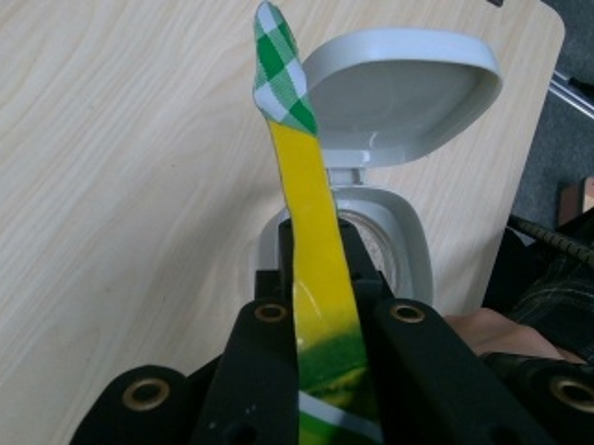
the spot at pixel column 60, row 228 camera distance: 25 centimeters
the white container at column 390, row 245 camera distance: 21 centimeters
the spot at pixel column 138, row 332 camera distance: 25 centimeters
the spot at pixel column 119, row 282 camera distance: 25 centimeters
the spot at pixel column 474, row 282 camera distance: 32 centimeters
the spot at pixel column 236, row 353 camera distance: 6 centimeters
